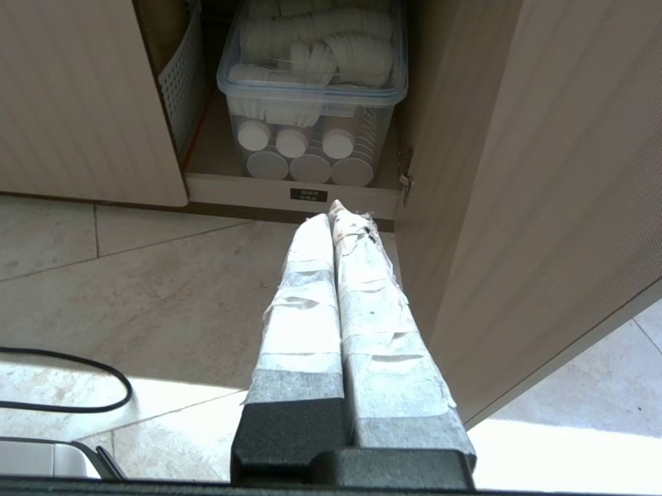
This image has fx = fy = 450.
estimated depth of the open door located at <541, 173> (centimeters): 36.3
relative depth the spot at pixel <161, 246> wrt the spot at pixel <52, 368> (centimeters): 16.2
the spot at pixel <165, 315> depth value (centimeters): 78.0
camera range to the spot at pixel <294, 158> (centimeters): 82.3
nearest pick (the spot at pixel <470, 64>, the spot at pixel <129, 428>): spot at pixel <470, 64>
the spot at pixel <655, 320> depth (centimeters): 85.8
